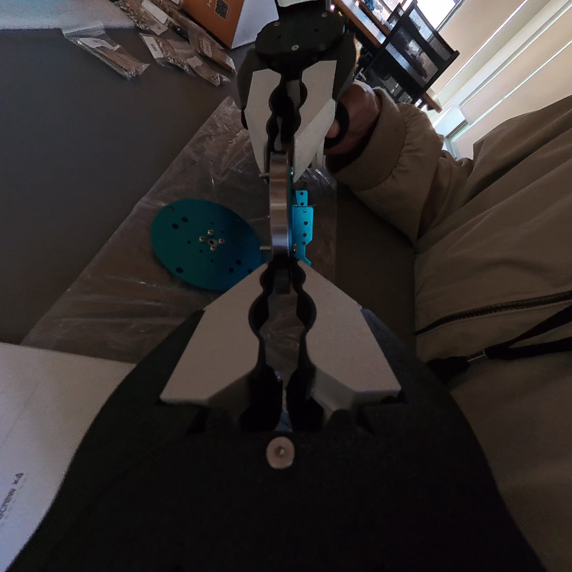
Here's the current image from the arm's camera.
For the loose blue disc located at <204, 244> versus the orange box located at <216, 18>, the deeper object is the orange box.
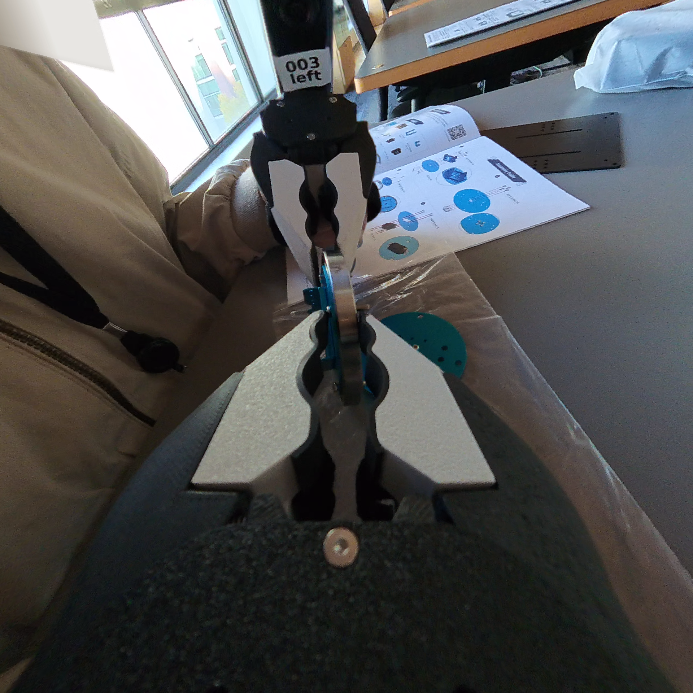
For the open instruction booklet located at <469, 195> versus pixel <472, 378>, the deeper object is the open instruction booklet located at <469, 195>.
